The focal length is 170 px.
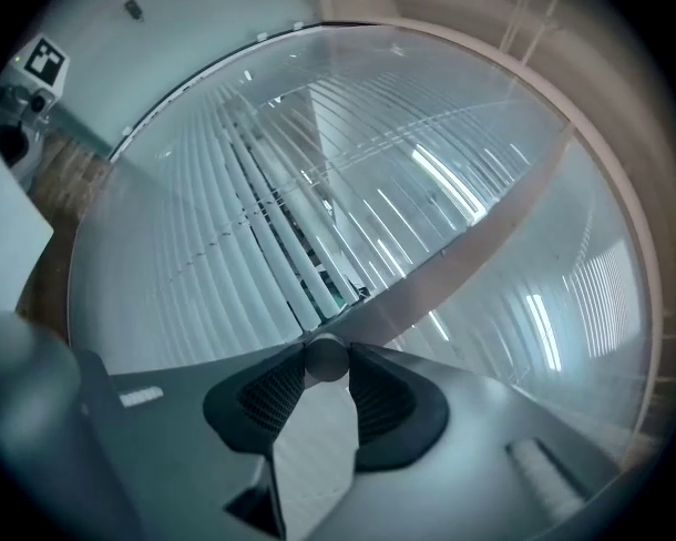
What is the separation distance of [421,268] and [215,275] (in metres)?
0.220

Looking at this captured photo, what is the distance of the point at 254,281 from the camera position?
0.551 ft

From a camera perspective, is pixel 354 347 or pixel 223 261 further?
pixel 223 261

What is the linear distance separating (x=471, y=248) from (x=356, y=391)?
5.96 inches

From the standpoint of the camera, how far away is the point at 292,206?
0.183 m

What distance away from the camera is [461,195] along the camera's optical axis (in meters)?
0.162

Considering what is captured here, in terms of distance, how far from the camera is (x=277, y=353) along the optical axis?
0.277 feet

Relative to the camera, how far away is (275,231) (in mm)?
178

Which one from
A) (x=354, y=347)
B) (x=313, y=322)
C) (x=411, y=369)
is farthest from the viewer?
(x=313, y=322)

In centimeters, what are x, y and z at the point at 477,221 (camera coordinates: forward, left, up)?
(14.2, -14.5, 4.9)

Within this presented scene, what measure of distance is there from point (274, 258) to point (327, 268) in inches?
2.33

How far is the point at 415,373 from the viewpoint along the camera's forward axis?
6.4cm

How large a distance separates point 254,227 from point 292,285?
0.088 meters

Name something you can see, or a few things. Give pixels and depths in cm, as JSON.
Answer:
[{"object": "round knob", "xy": [324, 358], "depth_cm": 10.5}]

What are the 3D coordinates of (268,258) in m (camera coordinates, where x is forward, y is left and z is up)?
(0.171, 0.074, 0.012)

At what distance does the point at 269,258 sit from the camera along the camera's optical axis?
0.171 metres

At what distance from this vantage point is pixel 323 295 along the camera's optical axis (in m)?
0.153

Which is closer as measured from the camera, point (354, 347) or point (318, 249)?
point (354, 347)
